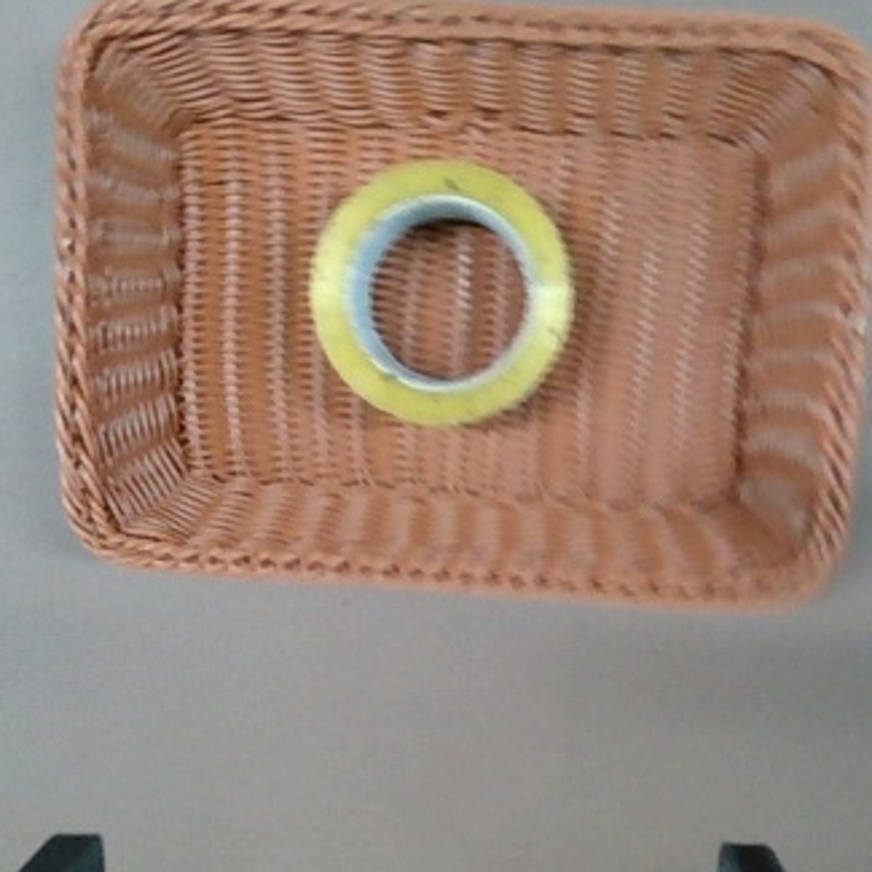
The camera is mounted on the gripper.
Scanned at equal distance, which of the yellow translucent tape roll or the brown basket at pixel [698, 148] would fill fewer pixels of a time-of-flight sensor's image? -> the yellow translucent tape roll
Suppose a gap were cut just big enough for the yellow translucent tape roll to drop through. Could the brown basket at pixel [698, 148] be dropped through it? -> no
